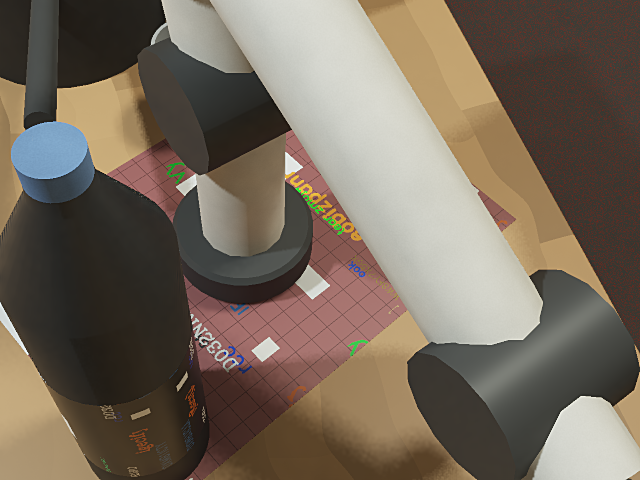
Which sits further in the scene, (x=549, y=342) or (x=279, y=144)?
(x=279, y=144)

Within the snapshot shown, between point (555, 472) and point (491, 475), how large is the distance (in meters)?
0.038

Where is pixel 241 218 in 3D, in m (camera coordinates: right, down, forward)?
(-0.056, -0.015, 0.597)

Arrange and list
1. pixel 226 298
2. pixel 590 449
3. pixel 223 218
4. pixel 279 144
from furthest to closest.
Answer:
pixel 226 298
pixel 223 218
pixel 279 144
pixel 590 449

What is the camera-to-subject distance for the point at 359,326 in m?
0.649

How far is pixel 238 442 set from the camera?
593mm

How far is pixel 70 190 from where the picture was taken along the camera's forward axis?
0.338m

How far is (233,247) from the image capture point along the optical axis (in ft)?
2.063

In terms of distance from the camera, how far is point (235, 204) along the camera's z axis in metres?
0.583

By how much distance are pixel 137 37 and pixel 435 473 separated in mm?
471

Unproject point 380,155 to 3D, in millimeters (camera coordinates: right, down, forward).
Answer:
(30, -42, 414)

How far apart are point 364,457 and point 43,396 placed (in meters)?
0.236

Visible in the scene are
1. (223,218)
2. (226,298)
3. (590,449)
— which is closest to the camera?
(590,449)

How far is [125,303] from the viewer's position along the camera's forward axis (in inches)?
14.83

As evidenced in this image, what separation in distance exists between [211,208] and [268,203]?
4.1cm

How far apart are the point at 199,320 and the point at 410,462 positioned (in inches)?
7.54

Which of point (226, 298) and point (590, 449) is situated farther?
point (226, 298)

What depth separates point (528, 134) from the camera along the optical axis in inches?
71.43

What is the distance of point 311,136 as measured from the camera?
1.397ft

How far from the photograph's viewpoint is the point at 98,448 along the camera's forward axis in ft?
1.639

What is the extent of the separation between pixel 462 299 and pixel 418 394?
0.253 feet

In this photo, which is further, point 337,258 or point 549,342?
point 337,258

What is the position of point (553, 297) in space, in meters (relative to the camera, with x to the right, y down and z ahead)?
(0.124, 0.030, 0.443)
